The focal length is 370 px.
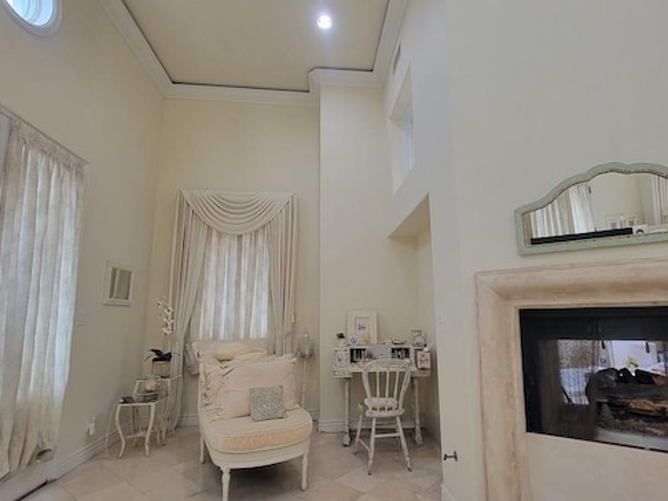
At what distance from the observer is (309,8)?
12.6 ft

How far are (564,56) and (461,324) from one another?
65.1 inches

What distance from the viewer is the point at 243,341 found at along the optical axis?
4342 mm

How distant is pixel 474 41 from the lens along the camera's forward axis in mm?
2333

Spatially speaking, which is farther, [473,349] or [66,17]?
[66,17]

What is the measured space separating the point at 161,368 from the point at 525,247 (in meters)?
3.87

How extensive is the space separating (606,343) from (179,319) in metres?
4.28

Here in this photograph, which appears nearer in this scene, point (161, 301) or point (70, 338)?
point (70, 338)

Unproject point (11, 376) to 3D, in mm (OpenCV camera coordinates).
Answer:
(-2101, 824, 2597)

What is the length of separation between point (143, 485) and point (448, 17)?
414cm

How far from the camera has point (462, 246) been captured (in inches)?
86.7

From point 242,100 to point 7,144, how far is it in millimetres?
3131

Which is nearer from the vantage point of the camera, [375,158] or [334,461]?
[334,461]

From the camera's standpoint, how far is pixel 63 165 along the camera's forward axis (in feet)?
10.4

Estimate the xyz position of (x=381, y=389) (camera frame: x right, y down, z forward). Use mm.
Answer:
(535, 1508, 4030)

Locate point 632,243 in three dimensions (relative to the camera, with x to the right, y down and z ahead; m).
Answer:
(1.44, -0.03, 1.67)

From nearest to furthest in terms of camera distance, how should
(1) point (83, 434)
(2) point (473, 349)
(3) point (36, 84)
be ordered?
(2) point (473, 349) → (3) point (36, 84) → (1) point (83, 434)

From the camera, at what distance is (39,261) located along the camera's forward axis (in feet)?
9.38

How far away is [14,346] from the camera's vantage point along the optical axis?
263 centimetres

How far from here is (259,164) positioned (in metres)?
5.18

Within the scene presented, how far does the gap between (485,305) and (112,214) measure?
3760 mm

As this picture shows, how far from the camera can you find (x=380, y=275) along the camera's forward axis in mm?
4520

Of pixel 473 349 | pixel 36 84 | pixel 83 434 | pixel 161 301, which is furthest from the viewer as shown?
pixel 161 301
